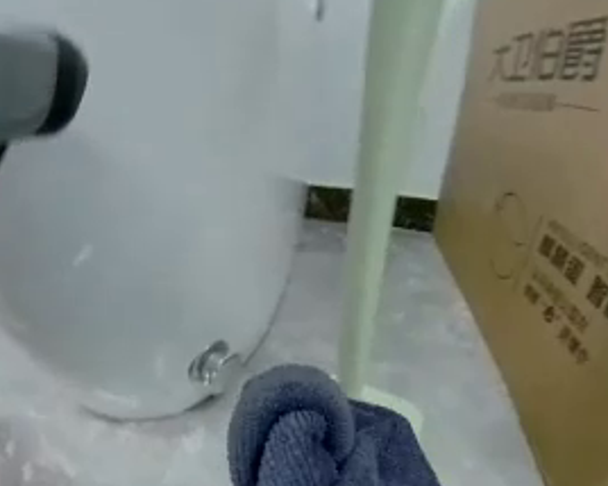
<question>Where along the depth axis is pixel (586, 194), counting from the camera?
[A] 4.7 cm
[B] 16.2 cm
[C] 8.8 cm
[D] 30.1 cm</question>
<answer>D</answer>
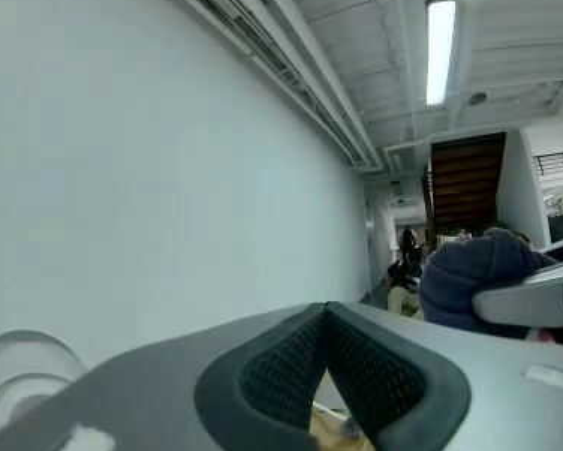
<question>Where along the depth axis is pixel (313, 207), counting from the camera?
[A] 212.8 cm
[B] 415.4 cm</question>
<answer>A</answer>
